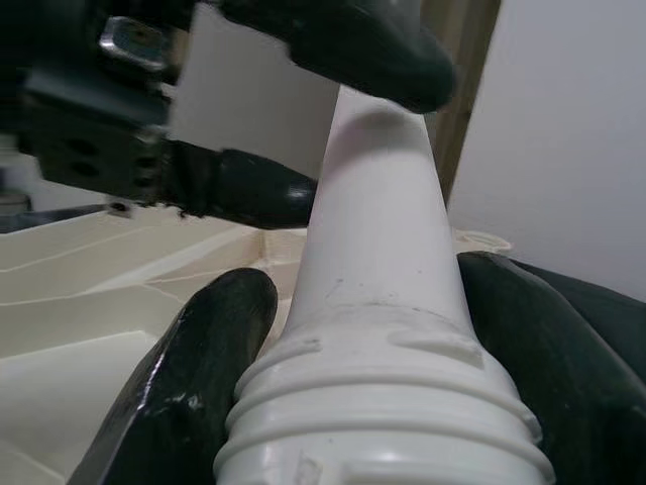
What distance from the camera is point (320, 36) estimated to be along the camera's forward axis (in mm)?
82

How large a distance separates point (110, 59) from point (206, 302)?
2.19 inches

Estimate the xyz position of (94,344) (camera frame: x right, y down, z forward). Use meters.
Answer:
(-0.117, 0.056, 0.208)

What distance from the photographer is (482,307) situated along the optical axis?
76 mm

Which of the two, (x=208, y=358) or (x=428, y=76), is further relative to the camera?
(x=428, y=76)

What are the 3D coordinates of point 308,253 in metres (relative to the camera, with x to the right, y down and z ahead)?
(-0.003, 0.004, 0.091)

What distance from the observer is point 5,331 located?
0.19 metres

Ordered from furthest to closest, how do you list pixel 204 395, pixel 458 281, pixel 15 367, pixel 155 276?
pixel 155 276 → pixel 15 367 → pixel 458 281 → pixel 204 395

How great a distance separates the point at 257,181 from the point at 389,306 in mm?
79

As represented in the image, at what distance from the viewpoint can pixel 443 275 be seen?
7.7 cm

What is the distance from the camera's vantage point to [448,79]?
3.40 inches

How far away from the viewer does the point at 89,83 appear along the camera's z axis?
83mm

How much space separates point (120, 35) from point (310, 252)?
0.06 m

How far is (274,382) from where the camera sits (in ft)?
0.19

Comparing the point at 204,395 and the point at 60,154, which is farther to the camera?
the point at 60,154

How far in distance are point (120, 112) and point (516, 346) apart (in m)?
0.09

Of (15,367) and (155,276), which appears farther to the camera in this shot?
(155,276)

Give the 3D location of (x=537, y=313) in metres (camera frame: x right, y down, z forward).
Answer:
(0.034, 0.013, 0.066)

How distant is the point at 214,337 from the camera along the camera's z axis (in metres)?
0.07

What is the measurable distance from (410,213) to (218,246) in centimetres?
28.7

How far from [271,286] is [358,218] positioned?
0.02m

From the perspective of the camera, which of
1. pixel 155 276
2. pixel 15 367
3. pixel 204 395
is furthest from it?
pixel 155 276

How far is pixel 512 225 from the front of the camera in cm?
46.0
